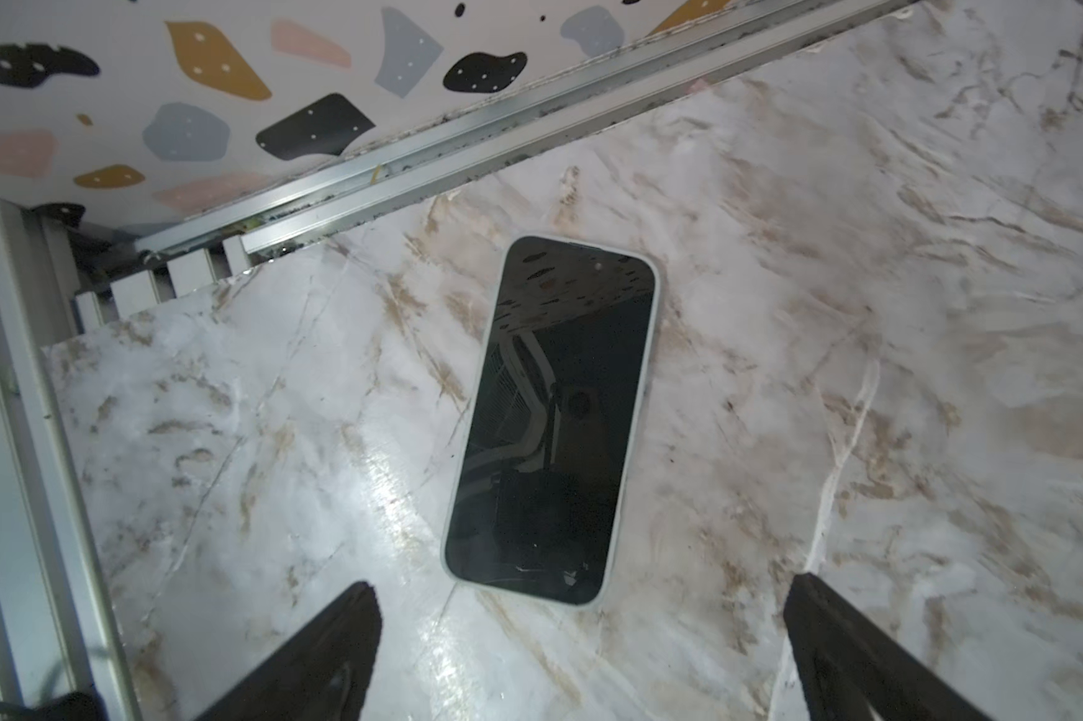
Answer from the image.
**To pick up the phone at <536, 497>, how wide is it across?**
7 centimeters

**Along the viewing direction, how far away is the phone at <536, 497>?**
18 centimeters

